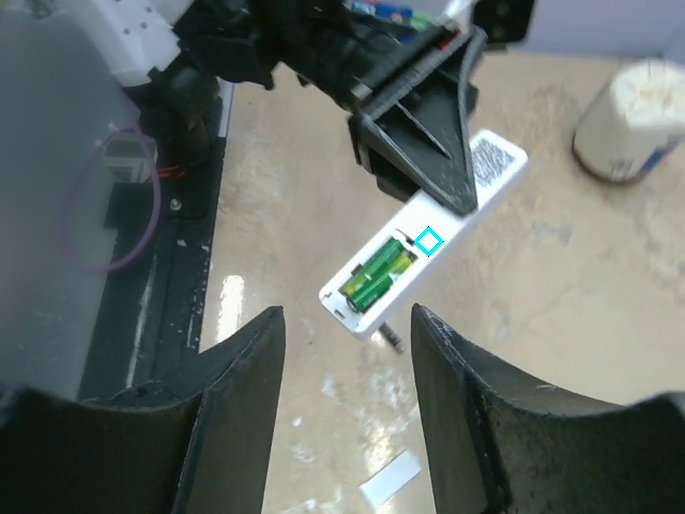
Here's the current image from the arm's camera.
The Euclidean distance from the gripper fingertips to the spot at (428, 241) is 4.1 inches.
